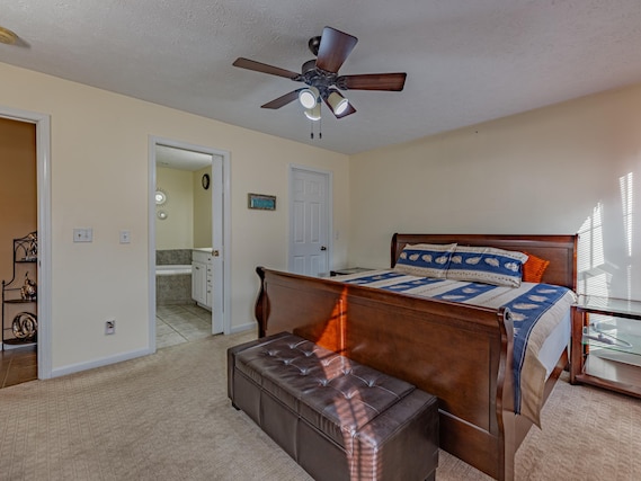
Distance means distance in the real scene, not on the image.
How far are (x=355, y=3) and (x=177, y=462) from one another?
2.69 metres

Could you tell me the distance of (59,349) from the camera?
2.71m

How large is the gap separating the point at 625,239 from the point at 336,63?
2890 mm

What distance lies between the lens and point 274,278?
2830 millimetres

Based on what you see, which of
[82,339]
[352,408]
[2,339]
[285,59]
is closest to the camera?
[352,408]

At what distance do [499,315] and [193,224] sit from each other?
610 centimetres

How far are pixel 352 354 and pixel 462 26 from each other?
222 cm

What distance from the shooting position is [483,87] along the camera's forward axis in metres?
2.62

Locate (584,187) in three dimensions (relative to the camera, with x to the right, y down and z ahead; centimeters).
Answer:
(251, -50, 281)

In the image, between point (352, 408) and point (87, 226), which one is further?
point (87, 226)

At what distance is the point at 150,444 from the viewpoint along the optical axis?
1834mm

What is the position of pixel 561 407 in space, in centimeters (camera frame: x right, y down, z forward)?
(172, 119, 212)

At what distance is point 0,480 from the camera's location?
1589mm

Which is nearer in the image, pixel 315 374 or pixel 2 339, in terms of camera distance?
pixel 315 374

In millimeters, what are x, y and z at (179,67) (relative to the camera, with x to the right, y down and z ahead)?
(-1091, -1350, 2442)

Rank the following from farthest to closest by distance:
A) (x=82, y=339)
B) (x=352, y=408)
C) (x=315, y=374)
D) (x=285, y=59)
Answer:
(x=82, y=339)
(x=285, y=59)
(x=315, y=374)
(x=352, y=408)

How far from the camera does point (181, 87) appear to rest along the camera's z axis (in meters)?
2.79

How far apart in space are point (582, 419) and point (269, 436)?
2.05m

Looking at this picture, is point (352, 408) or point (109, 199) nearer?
point (352, 408)

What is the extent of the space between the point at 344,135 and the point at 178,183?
3.85 meters

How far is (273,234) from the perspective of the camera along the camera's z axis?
4.19 metres

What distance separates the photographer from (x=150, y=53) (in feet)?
7.43

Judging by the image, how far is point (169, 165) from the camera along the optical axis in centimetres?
578
